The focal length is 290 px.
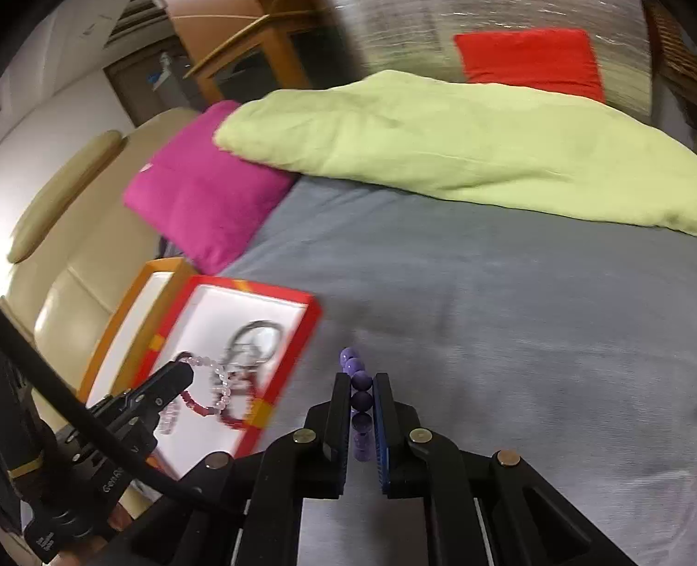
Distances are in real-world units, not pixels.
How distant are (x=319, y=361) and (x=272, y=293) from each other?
10.1 centimetres

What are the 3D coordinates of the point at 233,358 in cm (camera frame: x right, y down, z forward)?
(-13.2, 8.4, 29.8)

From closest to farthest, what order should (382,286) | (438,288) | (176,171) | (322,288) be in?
(438,288), (382,286), (322,288), (176,171)

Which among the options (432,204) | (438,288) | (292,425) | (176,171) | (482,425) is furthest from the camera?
(176,171)

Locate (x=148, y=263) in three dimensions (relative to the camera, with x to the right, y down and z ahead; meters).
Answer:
(-0.437, -0.051, 0.510)

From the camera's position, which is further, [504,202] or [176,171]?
[176,171]

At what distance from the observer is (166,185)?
452mm

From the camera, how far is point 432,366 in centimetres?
22.4

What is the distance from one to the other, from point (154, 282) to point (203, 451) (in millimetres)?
389

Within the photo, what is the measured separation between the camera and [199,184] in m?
0.445

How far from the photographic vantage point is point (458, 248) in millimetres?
297

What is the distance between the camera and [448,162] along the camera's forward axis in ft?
1.035

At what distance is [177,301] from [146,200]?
0.254 metres

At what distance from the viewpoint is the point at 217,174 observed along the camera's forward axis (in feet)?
1.477

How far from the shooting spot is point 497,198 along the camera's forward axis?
12.49 inches

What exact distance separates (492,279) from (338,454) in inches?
9.42

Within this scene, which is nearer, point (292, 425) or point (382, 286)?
point (292, 425)

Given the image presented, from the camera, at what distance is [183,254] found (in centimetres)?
46.1

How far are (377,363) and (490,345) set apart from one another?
0.330 feet

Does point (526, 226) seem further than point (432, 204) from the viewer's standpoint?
No

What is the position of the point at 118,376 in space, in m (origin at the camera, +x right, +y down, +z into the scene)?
(-0.350, 0.130, 0.307)

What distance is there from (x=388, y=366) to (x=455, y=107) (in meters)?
0.374

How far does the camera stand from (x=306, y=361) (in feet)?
0.880
